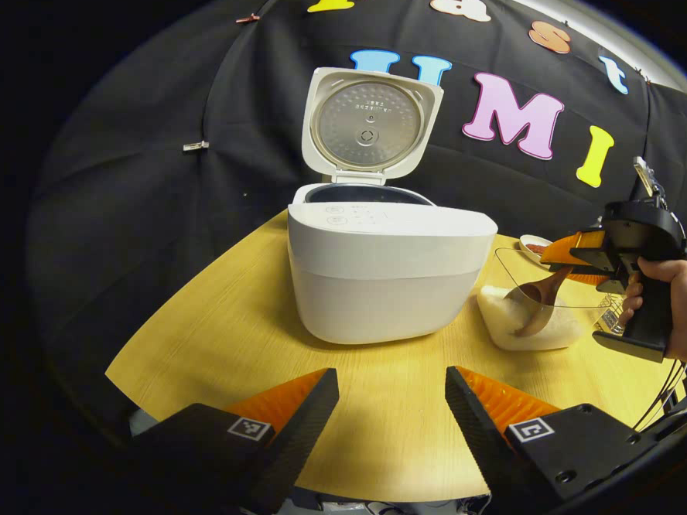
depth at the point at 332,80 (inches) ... 12.2
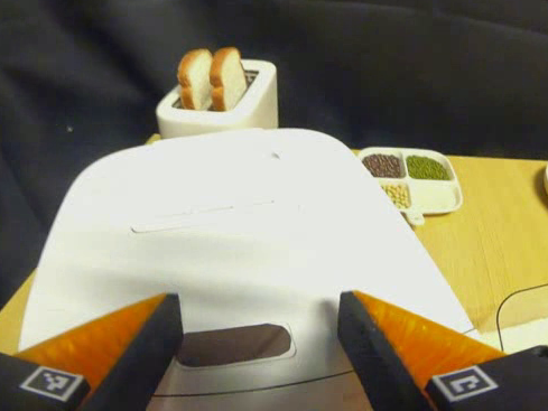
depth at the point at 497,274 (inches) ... 15.3
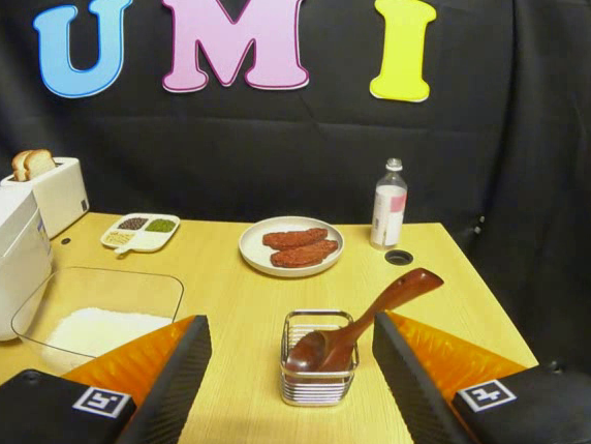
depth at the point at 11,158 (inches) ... 27.1
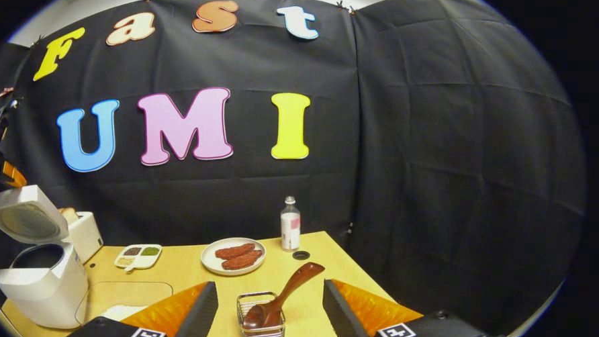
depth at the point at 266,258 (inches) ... 23.5
